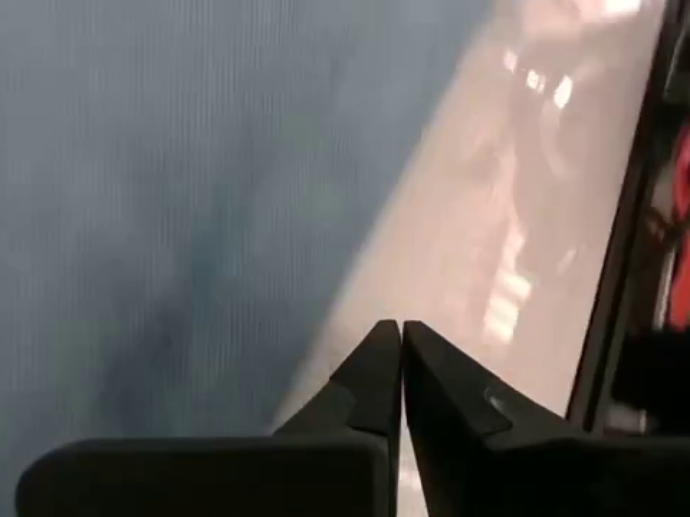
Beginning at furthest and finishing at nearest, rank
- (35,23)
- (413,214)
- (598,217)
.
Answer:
(598,217) → (413,214) → (35,23)

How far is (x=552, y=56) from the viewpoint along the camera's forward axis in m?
0.22

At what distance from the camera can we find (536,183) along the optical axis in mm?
202

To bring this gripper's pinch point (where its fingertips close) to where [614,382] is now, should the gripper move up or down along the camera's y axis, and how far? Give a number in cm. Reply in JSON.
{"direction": "down", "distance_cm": 3.8}

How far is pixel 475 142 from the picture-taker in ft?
0.60

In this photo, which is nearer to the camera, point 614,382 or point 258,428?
point 258,428

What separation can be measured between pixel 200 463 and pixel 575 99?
9.72 inches

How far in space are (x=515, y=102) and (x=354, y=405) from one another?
0.572 feet

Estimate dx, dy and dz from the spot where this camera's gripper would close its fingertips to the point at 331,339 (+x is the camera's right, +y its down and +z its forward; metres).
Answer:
(-0.017, 0.004, 0.029)

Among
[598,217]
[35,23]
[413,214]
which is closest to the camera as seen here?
[35,23]

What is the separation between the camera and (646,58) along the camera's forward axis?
0.25 meters

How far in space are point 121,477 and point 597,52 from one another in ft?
0.93

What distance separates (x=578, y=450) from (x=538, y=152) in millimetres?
193

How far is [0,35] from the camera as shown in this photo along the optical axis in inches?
3.99

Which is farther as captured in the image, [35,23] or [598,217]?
[598,217]

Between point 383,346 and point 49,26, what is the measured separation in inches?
4.05

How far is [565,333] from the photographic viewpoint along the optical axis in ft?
0.67

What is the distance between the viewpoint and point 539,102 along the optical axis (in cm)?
20.9

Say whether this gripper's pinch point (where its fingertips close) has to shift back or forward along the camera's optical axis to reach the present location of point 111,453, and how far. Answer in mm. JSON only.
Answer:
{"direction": "back", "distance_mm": 73}

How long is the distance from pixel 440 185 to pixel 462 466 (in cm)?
12.2

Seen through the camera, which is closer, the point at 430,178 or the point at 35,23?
the point at 35,23

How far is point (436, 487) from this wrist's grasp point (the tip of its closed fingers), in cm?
3.8

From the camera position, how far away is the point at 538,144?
20.5 cm

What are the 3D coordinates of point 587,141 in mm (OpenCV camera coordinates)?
(120, -58, 227)

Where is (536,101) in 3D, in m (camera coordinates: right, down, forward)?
(0.087, -0.071, 0.207)

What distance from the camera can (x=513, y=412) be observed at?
0.06 m

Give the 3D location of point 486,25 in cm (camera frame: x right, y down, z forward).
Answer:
(5.9, -9.7, 19.2)
